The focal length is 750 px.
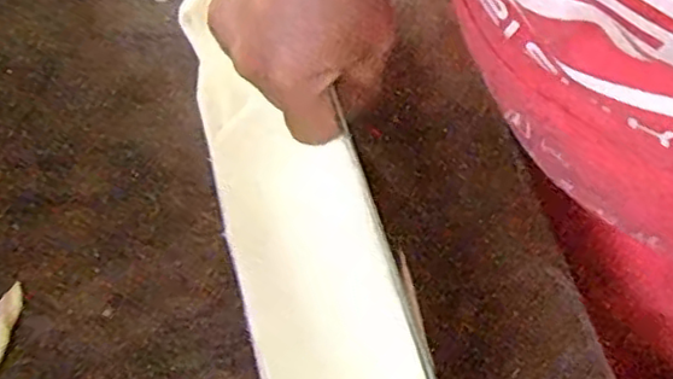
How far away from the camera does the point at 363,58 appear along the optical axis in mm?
345

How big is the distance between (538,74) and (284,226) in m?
0.15

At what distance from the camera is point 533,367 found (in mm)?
360

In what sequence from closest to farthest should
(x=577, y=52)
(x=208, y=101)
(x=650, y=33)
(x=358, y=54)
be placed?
(x=650, y=33) → (x=577, y=52) → (x=358, y=54) → (x=208, y=101)

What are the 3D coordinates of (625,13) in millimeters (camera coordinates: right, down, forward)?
(92, -56, 233)

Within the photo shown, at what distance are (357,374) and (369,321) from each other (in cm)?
2.6

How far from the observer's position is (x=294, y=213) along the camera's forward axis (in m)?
0.40

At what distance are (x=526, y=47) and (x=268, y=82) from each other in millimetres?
118

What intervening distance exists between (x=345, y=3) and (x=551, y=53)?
0.10m

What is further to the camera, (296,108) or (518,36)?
(296,108)

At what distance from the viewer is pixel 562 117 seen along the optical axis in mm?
337

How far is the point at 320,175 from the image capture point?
406 millimetres

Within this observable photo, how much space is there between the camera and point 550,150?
37.7 centimetres

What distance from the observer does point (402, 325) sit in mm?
365

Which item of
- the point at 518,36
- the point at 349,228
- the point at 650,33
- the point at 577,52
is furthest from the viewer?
the point at 349,228

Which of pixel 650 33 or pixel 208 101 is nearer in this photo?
pixel 650 33

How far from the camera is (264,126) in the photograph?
42.8 centimetres

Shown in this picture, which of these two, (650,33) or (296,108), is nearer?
(650,33)

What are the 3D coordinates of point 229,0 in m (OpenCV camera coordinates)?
(-0.048, -0.087, 0.353)

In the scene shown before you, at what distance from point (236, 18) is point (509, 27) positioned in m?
0.12

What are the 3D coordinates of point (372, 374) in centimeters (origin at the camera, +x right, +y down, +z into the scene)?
(1.7, 8.9, 36.0)

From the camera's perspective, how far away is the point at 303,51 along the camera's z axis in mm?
333
